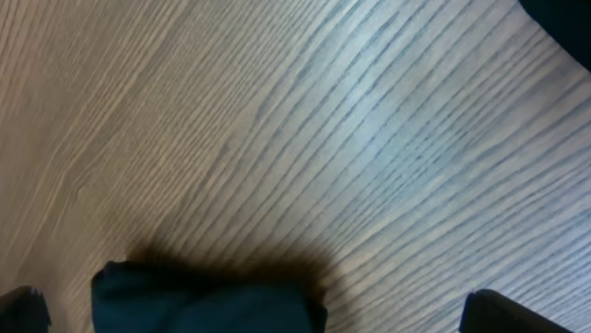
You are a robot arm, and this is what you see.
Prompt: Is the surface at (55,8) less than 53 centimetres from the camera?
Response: Yep.

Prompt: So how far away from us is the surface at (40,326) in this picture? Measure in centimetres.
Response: 9.1 centimetres.

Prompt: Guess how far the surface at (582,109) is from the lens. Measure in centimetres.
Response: 25.5 centimetres.

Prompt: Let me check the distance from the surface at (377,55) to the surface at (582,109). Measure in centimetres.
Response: 11.5 centimetres.

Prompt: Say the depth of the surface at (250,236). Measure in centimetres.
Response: 35.2 centimetres.

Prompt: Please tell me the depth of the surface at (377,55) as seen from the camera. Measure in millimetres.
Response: 281 millimetres.

